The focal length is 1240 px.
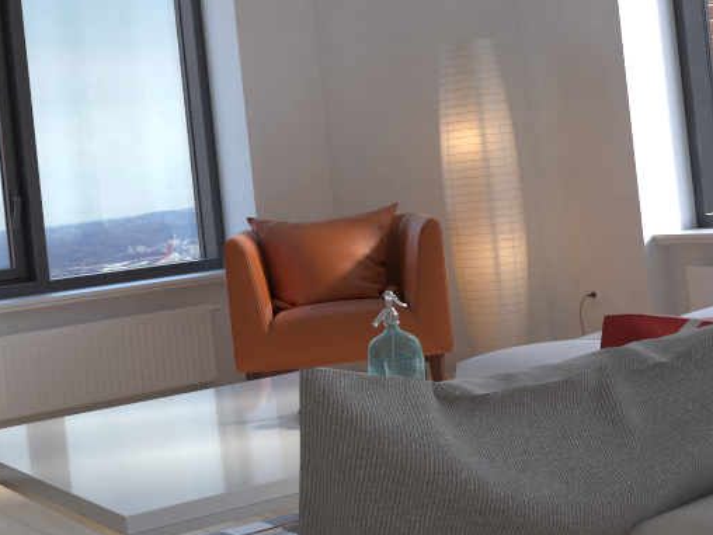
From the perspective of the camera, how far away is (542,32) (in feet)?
19.2

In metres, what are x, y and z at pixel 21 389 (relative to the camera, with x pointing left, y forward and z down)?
(1.46, 5.38, 0.53)

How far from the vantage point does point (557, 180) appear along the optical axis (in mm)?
5907

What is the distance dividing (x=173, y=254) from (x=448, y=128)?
5.19 ft

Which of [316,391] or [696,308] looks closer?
[316,391]

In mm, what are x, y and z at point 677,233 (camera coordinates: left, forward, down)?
(-1373, 5469, -150)

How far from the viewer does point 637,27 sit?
5.52 meters

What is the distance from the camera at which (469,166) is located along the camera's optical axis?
5564mm

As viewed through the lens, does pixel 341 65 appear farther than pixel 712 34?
Yes

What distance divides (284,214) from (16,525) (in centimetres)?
250

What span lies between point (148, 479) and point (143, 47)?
4111 millimetres

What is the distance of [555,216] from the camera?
596 cm

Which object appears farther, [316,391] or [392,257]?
[392,257]

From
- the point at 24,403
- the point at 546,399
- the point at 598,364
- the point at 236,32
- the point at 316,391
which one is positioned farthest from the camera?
the point at 236,32

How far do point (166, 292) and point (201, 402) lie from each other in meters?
2.72

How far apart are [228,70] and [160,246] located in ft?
3.10

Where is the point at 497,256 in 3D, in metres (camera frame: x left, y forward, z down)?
(-0.62, 5.59, -0.05)

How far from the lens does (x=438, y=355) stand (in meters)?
5.01

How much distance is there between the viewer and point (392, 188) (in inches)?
243

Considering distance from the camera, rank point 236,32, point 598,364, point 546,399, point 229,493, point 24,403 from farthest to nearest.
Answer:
1. point 236,32
2. point 24,403
3. point 229,493
4. point 598,364
5. point 546,399

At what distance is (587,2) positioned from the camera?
560 centimetres

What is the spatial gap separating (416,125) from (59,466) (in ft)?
12.5

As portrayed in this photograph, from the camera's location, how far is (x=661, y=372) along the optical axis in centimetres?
98
